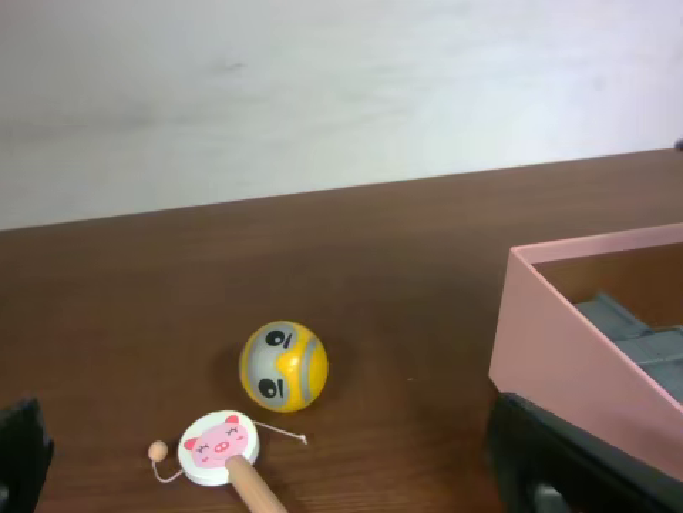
1. Would a 0.07 metres gap between the fingers be too small for the yellow face ball? (yes/no)
No.
2. Considering only the vertical axis of the image, is the yellow face ball down or up from the wooden handle?
up
3. Vertical direction only, in the image: which way is the pig-faced rattle drum from the yellow face ball, up or down?
down
4. answer left or right: which way must the pig-faced rattle drum move to be horizontally centred in the image?
right
